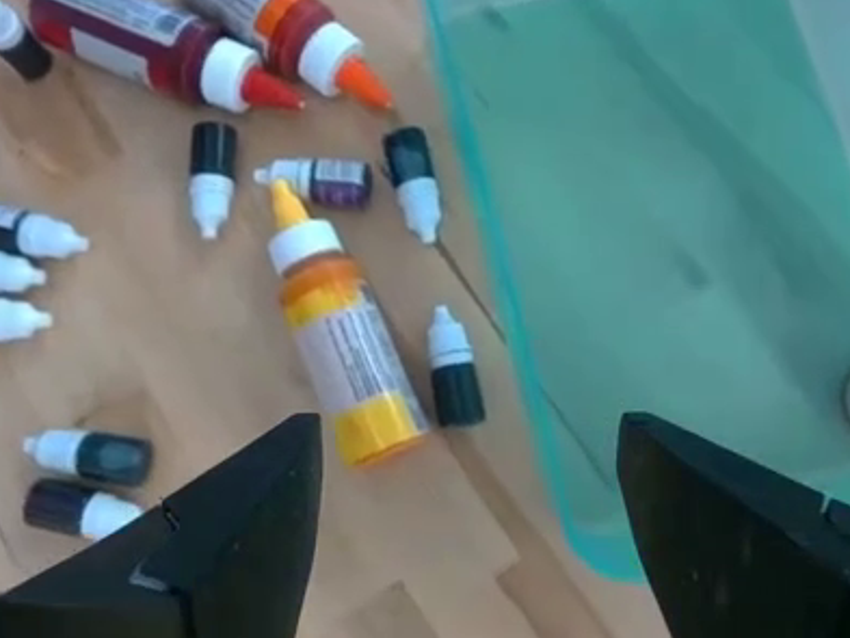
Holding the yellow bottle at x=338, y=340 still, which way must the gripper be shifted, left or right as the camera sees it, to end up at the yellow bottle at x=338, y=340?

left

If this photo were mirrored left to right, would the part of the green container at x=747, y=230 end up on the left half?

yes

